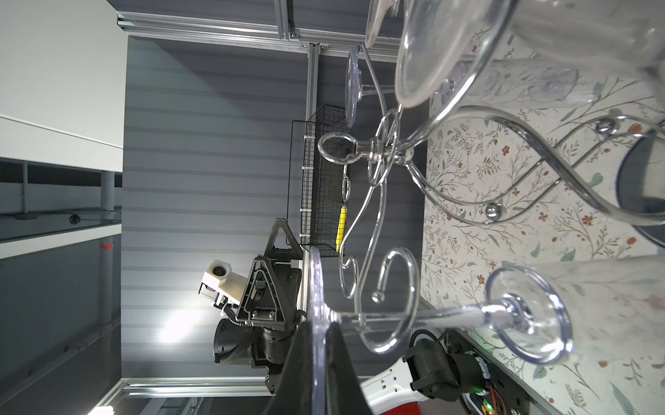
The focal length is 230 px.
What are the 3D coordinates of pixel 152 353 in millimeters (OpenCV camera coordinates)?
(-523, 442, 726)

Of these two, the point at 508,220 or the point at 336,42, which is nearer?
the point at 508,220

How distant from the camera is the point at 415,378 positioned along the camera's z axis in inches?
17.72

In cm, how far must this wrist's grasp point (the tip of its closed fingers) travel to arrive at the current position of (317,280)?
2.1

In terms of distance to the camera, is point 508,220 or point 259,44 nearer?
point 508,220

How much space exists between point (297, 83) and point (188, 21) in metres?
0.350

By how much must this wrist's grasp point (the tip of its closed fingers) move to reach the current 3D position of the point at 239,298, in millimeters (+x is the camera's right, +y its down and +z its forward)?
(-118, 82, 247)

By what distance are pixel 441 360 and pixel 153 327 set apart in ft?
2.645

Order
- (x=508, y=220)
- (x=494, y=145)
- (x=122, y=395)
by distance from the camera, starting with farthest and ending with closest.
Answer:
(x=122, y=395) > (x=494, y=145) > (x=508, y=220)

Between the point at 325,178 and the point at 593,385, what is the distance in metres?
0.619

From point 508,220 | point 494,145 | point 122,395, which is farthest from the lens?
point 122,395

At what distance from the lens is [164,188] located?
2.361 feet

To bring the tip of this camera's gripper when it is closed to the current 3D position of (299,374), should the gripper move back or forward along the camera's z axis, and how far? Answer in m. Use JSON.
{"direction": "back", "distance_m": 0.031}

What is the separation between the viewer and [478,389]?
450 millimetres

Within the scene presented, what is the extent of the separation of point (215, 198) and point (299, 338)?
0.729 metres

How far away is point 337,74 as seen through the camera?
75.3 cm

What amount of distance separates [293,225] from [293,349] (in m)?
0.680

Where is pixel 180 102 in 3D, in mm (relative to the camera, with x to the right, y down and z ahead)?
(-429, -288, 719)

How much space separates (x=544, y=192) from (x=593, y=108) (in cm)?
11.5

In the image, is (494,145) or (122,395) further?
(122,395)

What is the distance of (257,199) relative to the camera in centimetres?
74.3

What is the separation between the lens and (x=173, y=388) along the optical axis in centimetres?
71.6

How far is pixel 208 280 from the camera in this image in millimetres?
338

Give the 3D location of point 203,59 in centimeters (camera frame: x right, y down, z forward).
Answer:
(-36.3, -41.7, 72.3)

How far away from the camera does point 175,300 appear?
2.391ft

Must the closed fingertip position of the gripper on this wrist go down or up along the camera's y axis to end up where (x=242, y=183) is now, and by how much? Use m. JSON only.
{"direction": "up", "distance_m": 0.106}

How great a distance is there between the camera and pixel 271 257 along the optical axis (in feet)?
1.277
